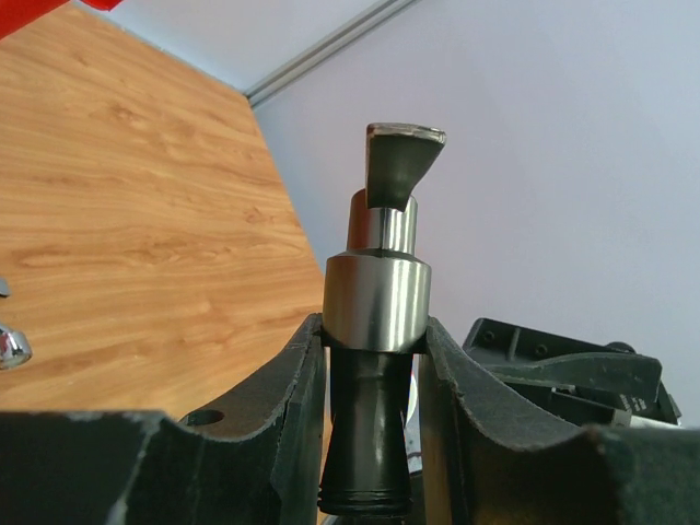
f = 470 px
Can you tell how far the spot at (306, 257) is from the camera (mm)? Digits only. 871
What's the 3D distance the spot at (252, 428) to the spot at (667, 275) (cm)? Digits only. 85.7
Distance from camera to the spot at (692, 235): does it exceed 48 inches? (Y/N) N
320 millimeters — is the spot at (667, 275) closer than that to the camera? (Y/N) N
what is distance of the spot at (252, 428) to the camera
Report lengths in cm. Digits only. 6.8
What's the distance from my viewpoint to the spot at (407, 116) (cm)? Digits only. 89.3
